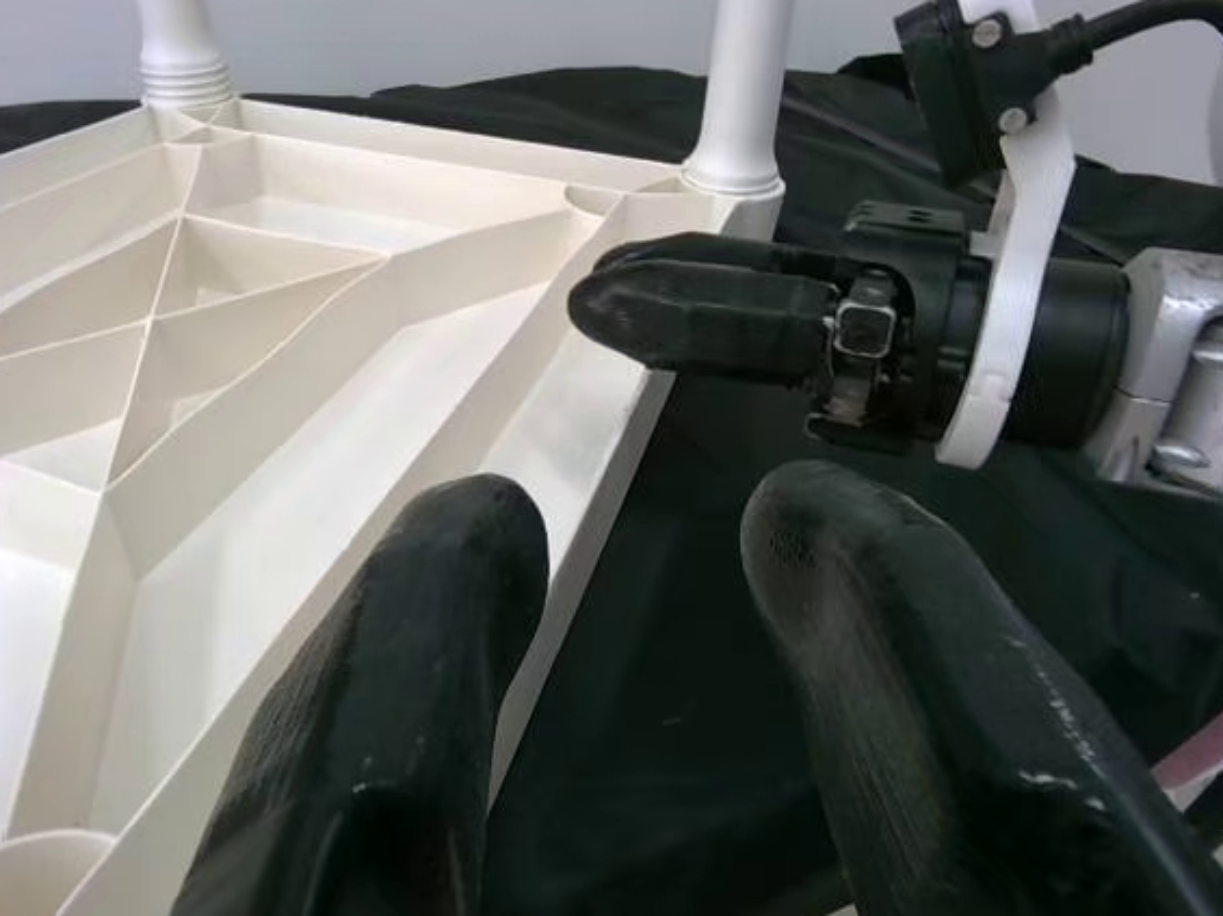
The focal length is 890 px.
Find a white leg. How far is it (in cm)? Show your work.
Position in the image: (180, 57)
Endpoints: (141, 20), (207, 9)
Size in the image = √((207 - 141)² + (20 - 9)²) = 67 px
Real size ≈ 3.1 cm
Distance from the camera = focal length · real size / size in the image = 890 · 3.1 / 67 = 41.2 cm
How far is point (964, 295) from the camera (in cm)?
19.9
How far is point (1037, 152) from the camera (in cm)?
18.3
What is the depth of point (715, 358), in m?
0.204
